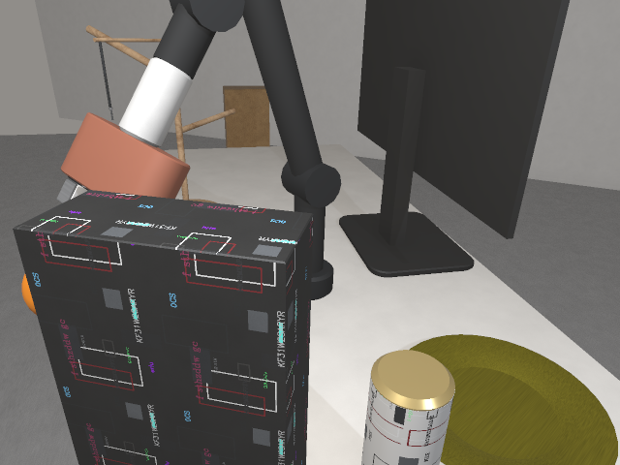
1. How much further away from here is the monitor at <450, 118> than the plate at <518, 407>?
About 13.5cm
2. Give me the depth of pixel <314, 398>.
About 44.2cm
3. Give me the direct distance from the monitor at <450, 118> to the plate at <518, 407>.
About 34.1cm
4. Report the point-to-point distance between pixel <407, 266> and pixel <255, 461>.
About 43.5cm
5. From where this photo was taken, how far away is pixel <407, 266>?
About 66.8cm
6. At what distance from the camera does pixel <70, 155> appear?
About 43.2cm
